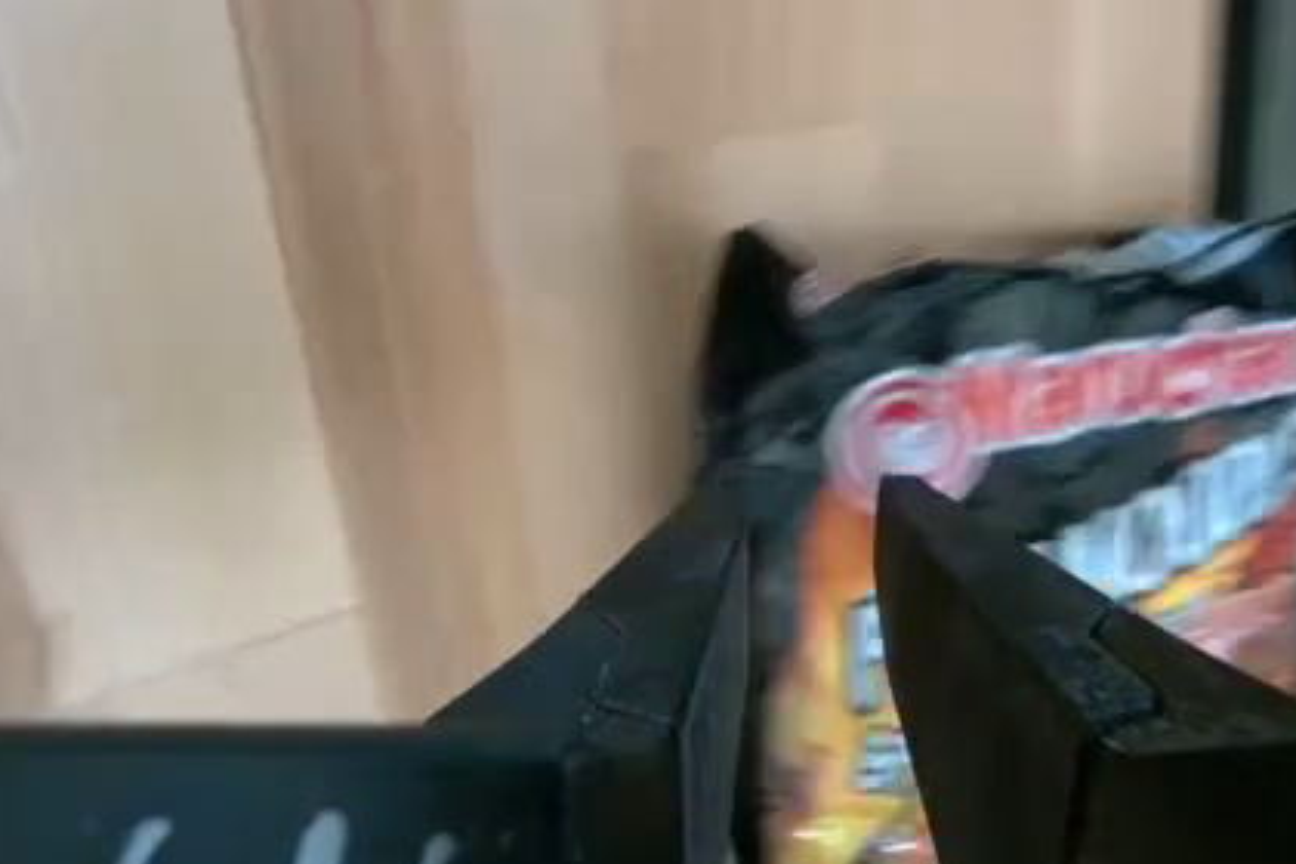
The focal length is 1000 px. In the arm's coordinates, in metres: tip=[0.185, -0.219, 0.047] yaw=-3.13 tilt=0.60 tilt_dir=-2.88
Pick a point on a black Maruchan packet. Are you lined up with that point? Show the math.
Black Maruchan packet: pixel (1093, 384)
Spot straight below the gripper: (615, 433)
Gap right in the picture ≈ 0.069 m
Gap up in the picture ≈ 0.005 m
Picture right, in the arm's axes = (cos(yaw), sin(yaw)) = (cos(-3.13), sin(-3.13)) = (-1.000, -0.012)
Picture up, in the arm's axes = (-sin(yaw), cos(yaw)) = (0.012, -1.000)
Move = gap right × picture right + gap up × picture up = 0.069 × (-1.000, -0.012) + 0.005 × (0.012, -1.000) = (-0.069, -0.006) m
Target = tip + move = (0.185, -0.219) + (-0.069, -0.006) = (0.116, -0.225) m
Distance to move = √((-0.069)² + (-0.006)²) = 0.069 m
Lined up (within 0.02 m)? 0.069 ≥ 0.02, so no
